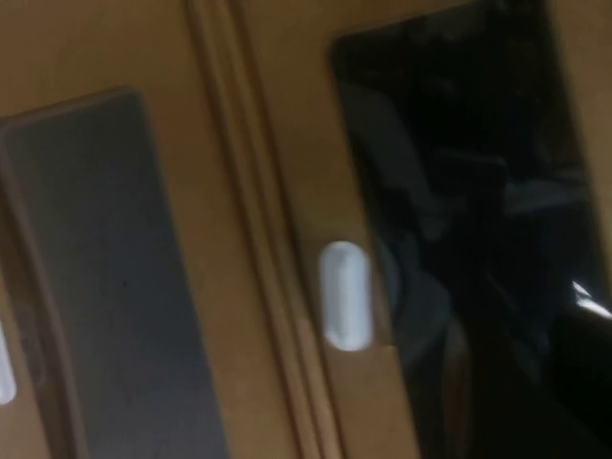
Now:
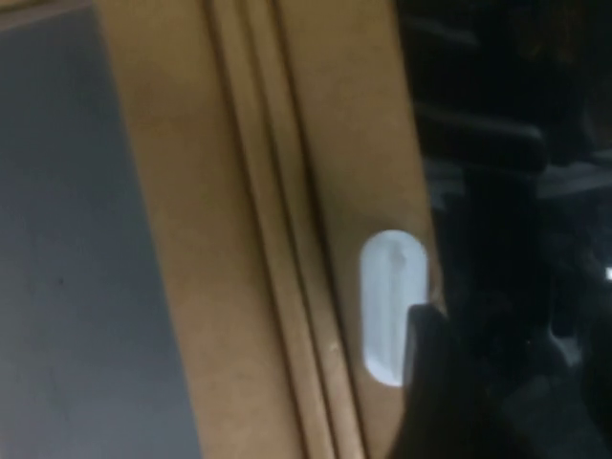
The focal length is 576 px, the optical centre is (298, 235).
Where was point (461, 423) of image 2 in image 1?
on the gripper
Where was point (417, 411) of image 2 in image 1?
on the gripper
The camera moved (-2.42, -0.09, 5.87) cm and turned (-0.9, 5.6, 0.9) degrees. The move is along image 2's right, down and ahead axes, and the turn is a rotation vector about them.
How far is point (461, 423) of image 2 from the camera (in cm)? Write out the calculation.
In image 1: it moves with the camera, so can't triangulate
Depth ≈ 7.2 cm
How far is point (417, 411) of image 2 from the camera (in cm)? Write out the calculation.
In image 1: it moves with the camera, so can't triangulate
Depth ≈ 7.6 cm
